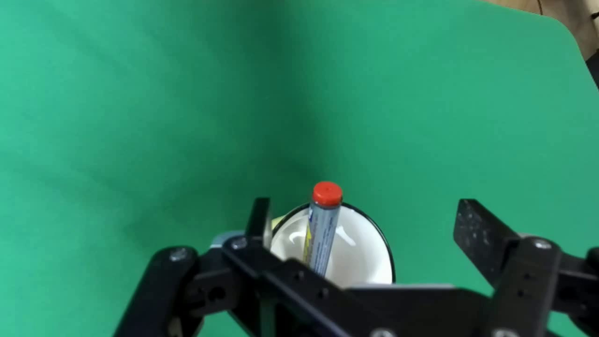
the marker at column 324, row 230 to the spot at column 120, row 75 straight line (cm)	20.0
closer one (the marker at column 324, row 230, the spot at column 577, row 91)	marker at column 324, row 230
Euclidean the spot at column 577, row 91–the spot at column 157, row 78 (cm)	56.9
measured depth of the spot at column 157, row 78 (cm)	27.6
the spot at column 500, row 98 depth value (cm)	43.4
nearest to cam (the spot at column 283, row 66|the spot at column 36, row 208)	spot at column 36, row 208
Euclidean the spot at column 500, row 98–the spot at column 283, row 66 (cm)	29.0
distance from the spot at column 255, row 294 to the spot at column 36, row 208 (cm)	20.8
